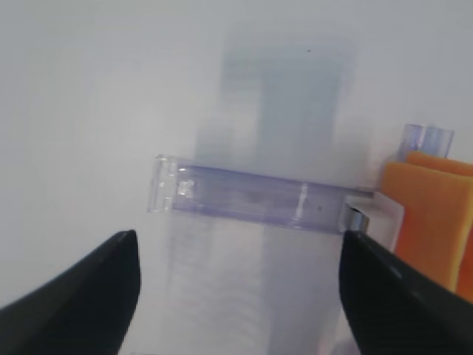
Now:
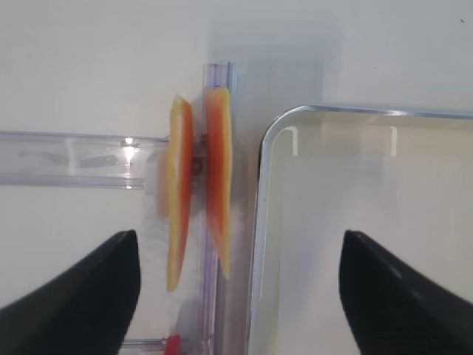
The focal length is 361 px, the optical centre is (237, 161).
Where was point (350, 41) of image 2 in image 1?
out of view
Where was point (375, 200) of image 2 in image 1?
out of view
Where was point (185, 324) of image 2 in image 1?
out of view
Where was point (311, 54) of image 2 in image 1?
out of view
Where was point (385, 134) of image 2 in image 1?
out of view
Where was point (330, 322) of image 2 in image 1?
out of view
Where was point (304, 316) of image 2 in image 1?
out of view
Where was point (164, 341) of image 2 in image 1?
out of view
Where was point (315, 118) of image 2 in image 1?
out of view
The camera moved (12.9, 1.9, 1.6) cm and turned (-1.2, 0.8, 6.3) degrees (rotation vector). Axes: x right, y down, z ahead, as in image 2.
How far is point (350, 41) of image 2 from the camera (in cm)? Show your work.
Match in image 1: out of view, so can't triangulate
Depth ≈ 24.1 cm
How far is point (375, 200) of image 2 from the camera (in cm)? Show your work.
Match in image 1: out of view, so can't triangulate
Depth ≈ 26.3 cm
